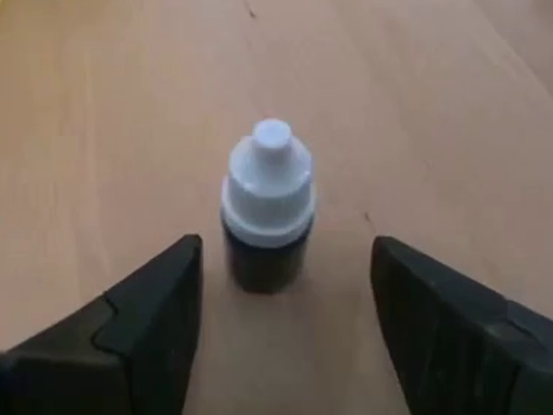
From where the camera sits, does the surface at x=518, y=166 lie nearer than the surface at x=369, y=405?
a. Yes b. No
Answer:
b.
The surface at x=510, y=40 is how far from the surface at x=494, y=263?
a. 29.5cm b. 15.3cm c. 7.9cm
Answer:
c.
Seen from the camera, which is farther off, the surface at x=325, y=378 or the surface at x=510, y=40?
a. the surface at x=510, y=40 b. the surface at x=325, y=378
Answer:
a.
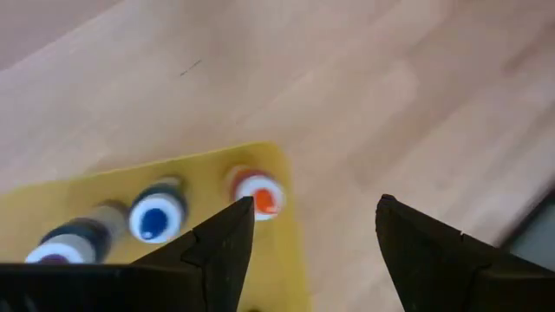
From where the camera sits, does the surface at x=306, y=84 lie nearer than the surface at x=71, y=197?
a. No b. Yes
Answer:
a.
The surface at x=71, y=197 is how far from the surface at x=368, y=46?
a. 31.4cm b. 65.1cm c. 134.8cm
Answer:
a.
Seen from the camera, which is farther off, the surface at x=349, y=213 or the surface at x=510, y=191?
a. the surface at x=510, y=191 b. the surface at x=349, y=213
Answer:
a.
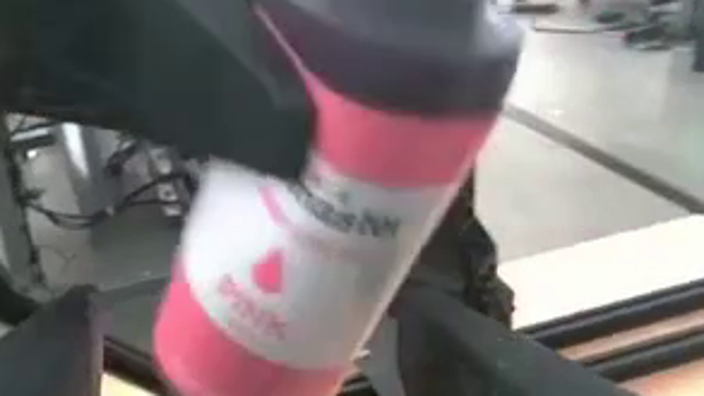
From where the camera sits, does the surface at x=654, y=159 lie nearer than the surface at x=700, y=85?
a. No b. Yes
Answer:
b.
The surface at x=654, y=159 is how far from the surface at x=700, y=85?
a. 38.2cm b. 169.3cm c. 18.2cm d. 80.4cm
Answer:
d.
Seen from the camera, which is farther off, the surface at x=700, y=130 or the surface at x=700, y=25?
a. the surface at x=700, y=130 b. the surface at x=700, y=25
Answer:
b.
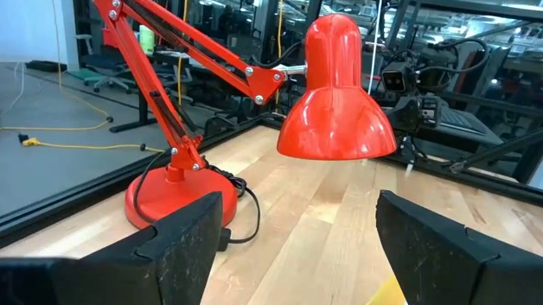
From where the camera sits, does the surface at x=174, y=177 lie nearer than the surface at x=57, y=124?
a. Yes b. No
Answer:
a.
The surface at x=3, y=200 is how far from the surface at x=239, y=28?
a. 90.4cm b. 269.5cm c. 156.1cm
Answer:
b.
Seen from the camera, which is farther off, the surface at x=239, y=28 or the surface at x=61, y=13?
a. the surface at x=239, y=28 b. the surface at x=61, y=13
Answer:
b.
